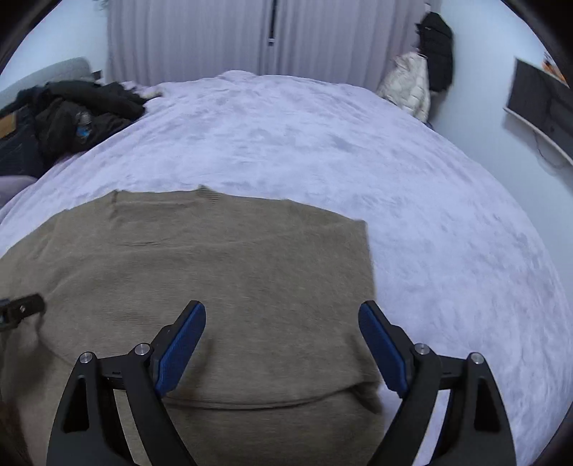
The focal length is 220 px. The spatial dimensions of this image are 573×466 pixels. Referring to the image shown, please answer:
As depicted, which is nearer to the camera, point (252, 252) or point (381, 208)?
point (252, 252)

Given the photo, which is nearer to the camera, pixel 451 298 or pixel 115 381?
pixel 115 381

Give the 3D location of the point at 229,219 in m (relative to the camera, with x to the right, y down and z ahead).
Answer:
(-0.051, -0.024, 0.213)

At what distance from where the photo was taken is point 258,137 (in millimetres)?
359

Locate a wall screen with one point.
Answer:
(537, 104)

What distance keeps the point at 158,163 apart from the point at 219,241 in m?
0.209

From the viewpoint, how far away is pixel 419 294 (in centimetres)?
16.1

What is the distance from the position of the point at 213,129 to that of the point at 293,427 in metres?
0.465

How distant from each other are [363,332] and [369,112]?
0.719m

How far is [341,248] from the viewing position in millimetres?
185

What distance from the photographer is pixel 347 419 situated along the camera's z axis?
96mm

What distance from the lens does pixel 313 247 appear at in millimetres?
186

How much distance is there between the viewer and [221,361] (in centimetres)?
12.4

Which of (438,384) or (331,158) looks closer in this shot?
(438,384)

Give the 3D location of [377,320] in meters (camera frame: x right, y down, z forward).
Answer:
(0.045, 0.036, 0.092)

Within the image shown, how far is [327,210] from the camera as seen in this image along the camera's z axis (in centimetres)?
22.2

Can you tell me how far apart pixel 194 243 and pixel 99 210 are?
0.162 m

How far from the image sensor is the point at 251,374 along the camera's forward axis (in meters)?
0.120
